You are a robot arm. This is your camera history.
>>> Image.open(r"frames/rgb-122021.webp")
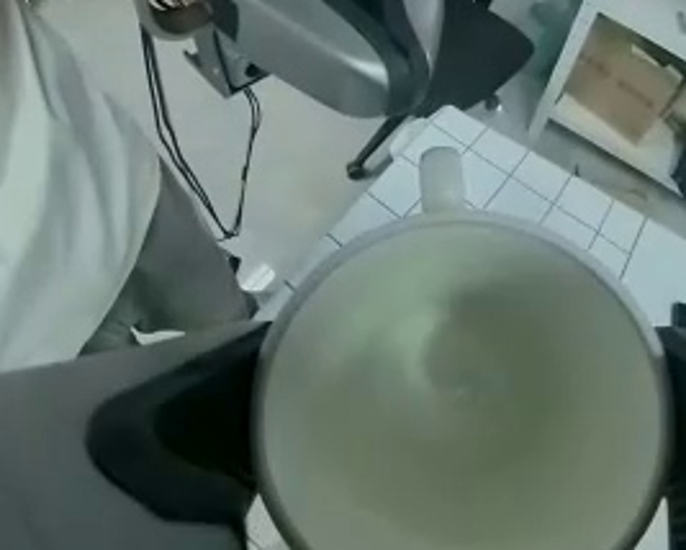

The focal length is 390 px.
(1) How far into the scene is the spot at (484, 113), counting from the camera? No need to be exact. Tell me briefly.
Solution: The depth is 1.4 m.
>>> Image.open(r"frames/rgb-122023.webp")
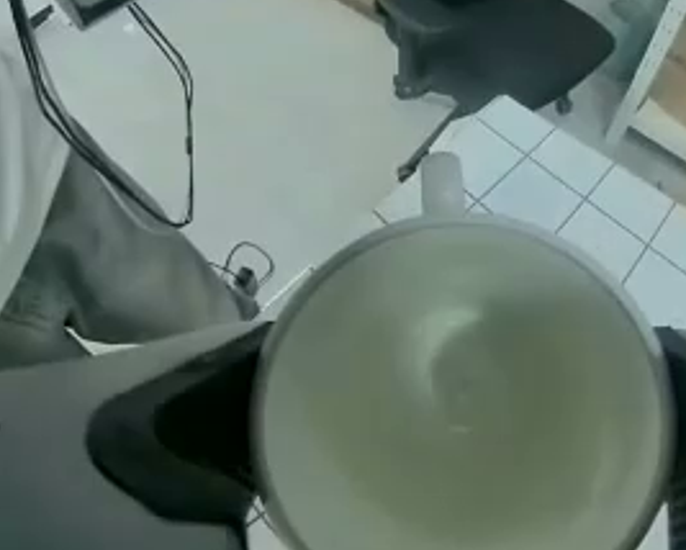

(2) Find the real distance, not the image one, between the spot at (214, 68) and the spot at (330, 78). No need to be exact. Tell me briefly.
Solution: About 0.6 m apart.
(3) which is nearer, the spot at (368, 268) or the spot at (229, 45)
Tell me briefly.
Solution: The spot at (368, 268) is closer to the camera.
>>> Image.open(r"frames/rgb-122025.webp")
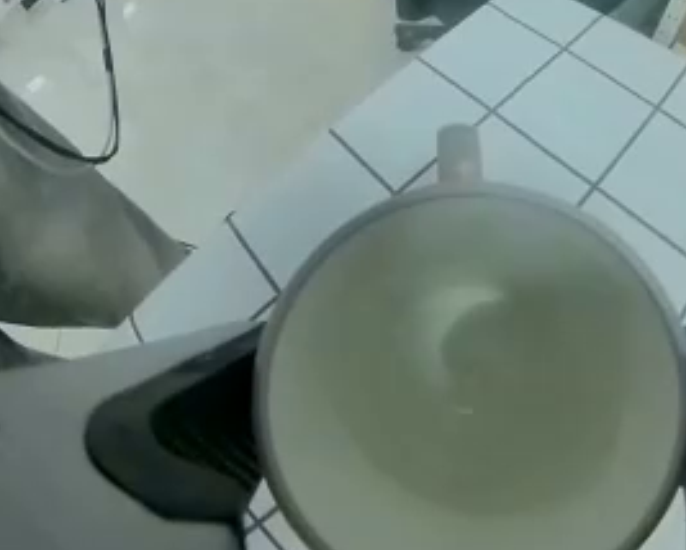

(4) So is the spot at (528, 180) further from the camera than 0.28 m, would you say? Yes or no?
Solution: no
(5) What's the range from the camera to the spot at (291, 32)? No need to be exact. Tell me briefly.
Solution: I'd say 1.3 m.
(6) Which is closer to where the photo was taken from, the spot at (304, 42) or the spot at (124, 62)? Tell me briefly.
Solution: The spot at (304, 42) is nearer.
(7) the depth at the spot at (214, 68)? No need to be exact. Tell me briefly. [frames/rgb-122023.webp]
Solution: Maybe 1.6 m.
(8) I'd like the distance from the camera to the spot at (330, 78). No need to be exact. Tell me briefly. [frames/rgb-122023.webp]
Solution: 1.5 m.
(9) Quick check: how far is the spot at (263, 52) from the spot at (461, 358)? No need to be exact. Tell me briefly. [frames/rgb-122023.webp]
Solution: Close to 1.8 m.
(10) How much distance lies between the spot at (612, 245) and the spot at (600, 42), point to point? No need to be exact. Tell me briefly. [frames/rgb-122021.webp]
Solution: My estimate is 1.0 m.
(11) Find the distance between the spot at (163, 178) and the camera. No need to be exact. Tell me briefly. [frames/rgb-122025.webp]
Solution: That's 1.3 m.
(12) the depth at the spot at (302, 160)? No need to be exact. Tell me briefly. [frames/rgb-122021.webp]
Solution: It's 1.4 m away.
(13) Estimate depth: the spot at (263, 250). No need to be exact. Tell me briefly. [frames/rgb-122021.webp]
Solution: Close to 1.4 m.
